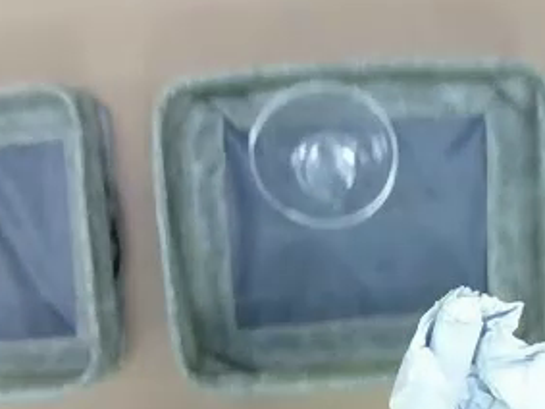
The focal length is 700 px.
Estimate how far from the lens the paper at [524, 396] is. 12.5 cm
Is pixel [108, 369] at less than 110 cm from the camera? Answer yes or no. yes
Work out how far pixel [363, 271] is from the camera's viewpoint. 55.1 cm
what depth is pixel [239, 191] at 55.3 cm
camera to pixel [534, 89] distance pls 48.4 cm
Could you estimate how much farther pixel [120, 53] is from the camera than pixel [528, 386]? 44.0 cm
